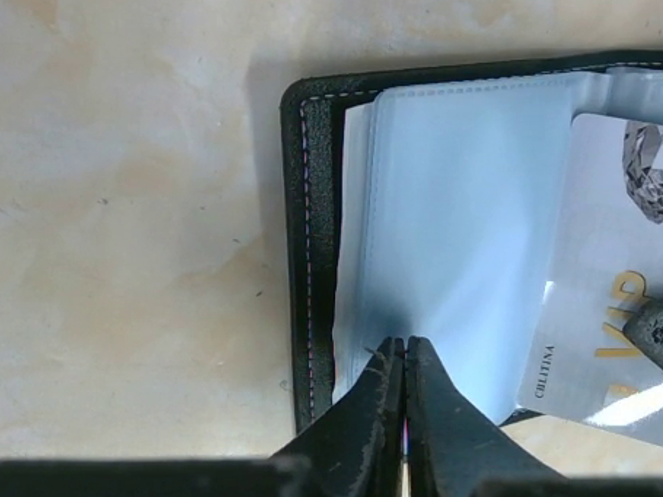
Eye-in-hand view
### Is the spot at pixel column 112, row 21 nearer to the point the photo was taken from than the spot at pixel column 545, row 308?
yes

